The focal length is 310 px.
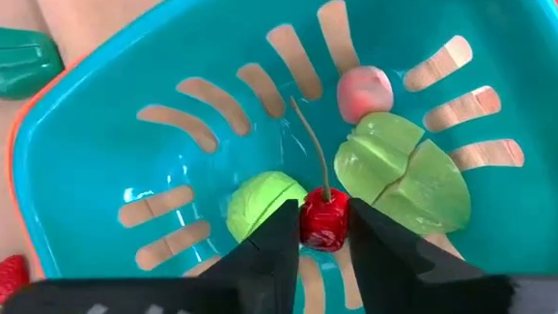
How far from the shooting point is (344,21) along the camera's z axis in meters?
0.157

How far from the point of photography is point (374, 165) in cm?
15.8

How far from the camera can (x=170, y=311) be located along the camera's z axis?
0.037 m

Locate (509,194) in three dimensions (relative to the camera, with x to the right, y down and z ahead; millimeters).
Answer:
(110, 18, 142)

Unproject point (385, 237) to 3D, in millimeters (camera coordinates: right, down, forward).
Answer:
(26, 19, 74)

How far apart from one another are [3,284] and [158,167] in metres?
0.155

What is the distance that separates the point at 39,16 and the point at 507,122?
12.64 inches

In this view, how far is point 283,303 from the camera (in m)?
0.068

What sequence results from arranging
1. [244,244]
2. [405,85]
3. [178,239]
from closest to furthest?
[244,244], [405,85], [178,239]

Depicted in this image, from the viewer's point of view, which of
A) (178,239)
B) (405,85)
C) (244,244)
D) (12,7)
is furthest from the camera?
(12,7)

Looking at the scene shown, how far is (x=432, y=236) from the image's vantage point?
16.8 cm

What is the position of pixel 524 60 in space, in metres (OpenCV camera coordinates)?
(0.091, -0.036, 0.110)

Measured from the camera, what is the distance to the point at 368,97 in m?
0.168

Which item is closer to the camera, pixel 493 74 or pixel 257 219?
pixel 493 74

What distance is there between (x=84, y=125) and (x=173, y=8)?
0.071 metres

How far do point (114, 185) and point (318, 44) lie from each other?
13.7cm

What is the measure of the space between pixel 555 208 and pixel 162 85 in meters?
0.176

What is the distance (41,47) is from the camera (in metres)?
0.222

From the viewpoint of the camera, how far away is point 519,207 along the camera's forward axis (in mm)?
135

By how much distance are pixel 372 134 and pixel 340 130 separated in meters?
0.038

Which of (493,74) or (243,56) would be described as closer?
(493,74)

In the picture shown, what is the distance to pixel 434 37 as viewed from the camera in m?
0.149
